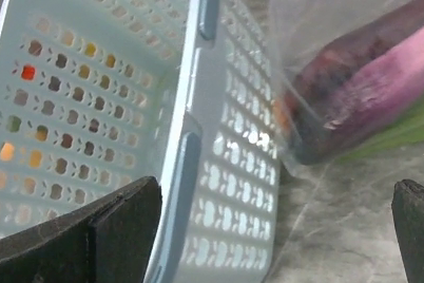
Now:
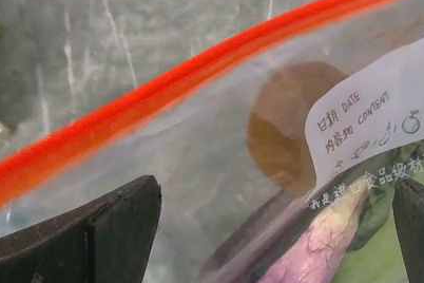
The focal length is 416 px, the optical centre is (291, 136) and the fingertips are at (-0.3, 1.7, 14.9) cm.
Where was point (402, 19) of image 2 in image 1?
out of view
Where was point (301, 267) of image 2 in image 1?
[416, 44]
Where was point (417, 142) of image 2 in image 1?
out of view
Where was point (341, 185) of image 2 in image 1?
out of view
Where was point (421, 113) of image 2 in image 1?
out of view
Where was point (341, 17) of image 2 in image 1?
out of view
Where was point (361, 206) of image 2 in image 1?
out of view
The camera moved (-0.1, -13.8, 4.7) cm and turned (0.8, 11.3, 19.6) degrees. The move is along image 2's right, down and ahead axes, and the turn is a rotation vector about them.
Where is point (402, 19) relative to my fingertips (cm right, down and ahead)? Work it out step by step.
Match in image 1: out of view, so can't triangulate
Depth ≈ 18.6 cm
Right of the camera = (x - centre x) × depth / focal length = (402 - 291) × 18.6 / 416 = 5.0 cm
Down from the camera = (y - centre y) × depth / focal length = (19 - 136) × 18.6 / 416 = -5.2 cm
From the fingertips = (right, down, depth) - fingertips = (5.0, -5.2, 18.6) - (-0.3, 1.7, 14.9) = (5.3, -6.9, 3.7) cm
If I closed now, would that point be between the fingertips? no
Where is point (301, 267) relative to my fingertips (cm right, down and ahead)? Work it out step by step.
Match in image 1: (416, 44)
Lens distortion: small
Corrected for the turn = (416, 44) rotated by (-0.8, -11.3, -19.6) degrees = (296, 31)
Disparity in y = 31 - 267 = -236 px
Pixels from centre = 31 - 136 = -105 px
Depth = (focal length × move down - pixels from centre × move ahead) / disparity = (416 × (-13.8) - (-105) × 4.7) / (-236) = (-5740.8 - (-493.5)) / (-236) = -5247.3 / (-236) = 22.2 cm
Right of the camera = (x - centre x) × depth / focal length = (301 - 291) × 22.2 / 416 = 0.5 cm
Down from the camera = (y - centre y) × depth / focal length = (267 - 136) × 22.2 / 416 = 7.0 cm
From the fingertips = (right, down, depth) - fingertips = (0.5, 7.0, 22.2) - (-0.3, 1.7, 14.9) = (0.8, 5.3, 7.3) cm
If I closed now, would that point be between the fingertips? no
